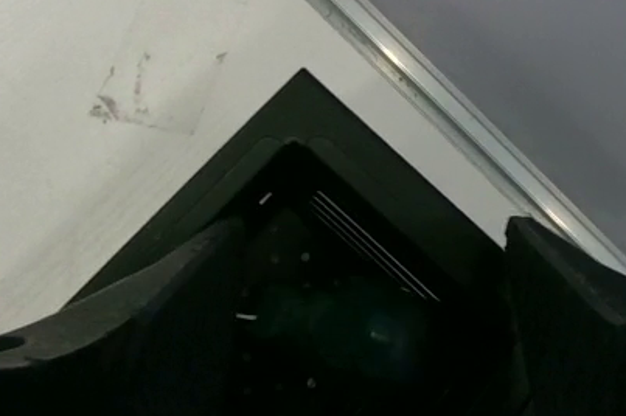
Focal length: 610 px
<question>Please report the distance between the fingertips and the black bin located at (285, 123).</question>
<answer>~3.5 centimeters</answer>
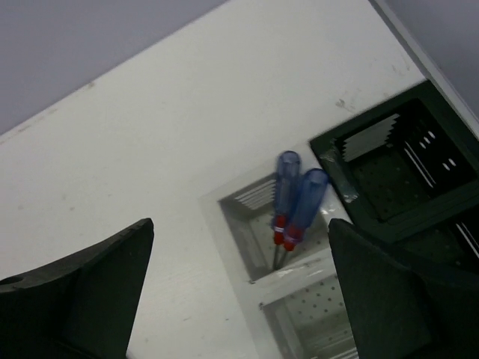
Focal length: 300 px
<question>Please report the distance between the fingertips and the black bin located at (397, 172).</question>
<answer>~23.9 centimeters</answer>
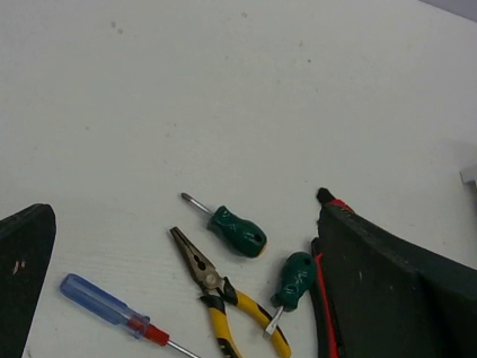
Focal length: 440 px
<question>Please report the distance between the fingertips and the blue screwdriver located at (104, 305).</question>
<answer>~25.0 centimeters</answer>
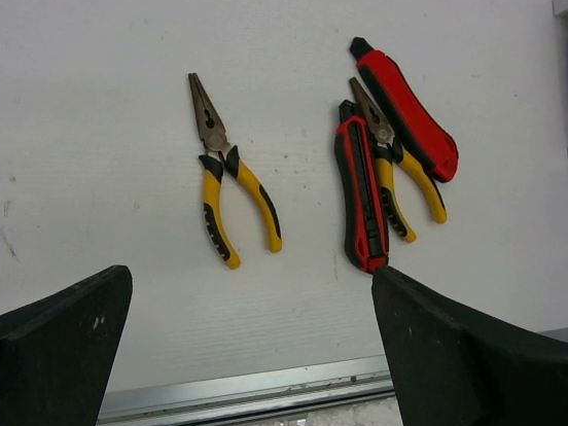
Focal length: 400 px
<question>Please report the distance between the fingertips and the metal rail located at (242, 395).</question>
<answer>~22.3 centimeters</answer>
